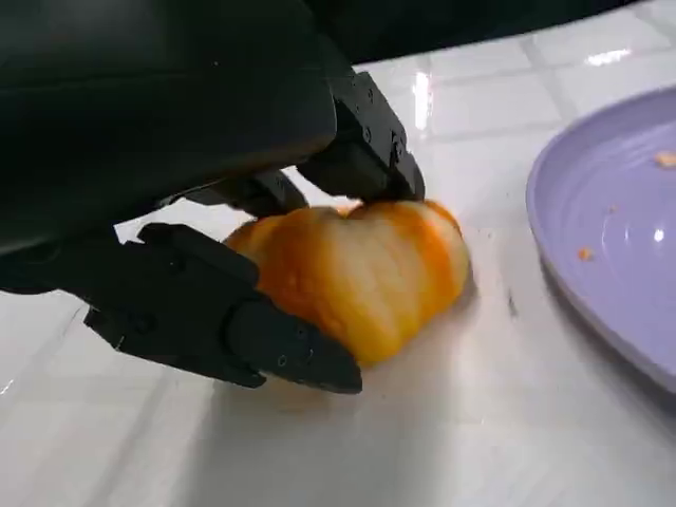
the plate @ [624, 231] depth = 0.17 meters
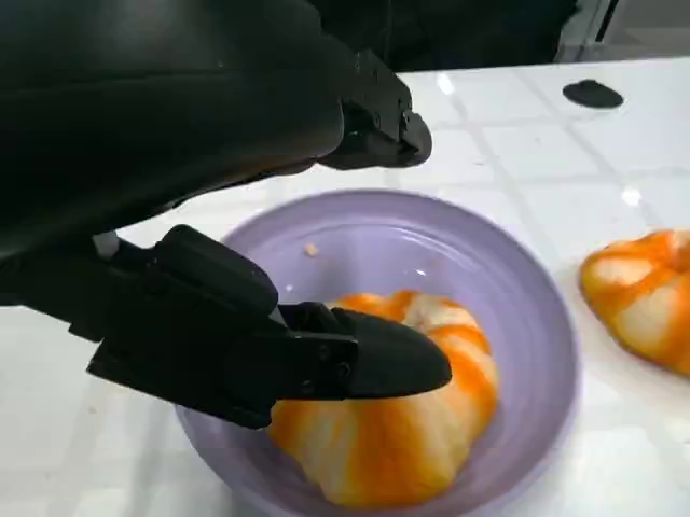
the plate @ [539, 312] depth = 0.22 meters
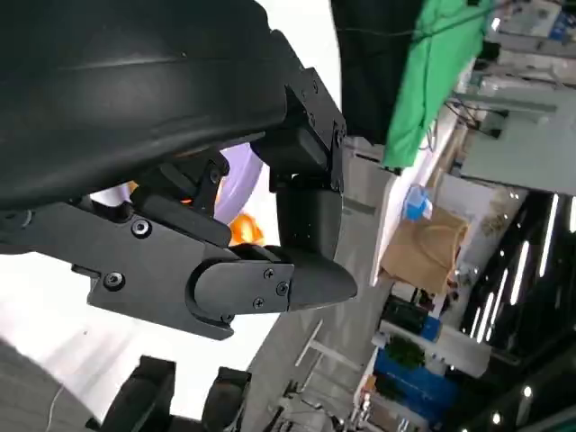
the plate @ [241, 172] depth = 0.42 meters
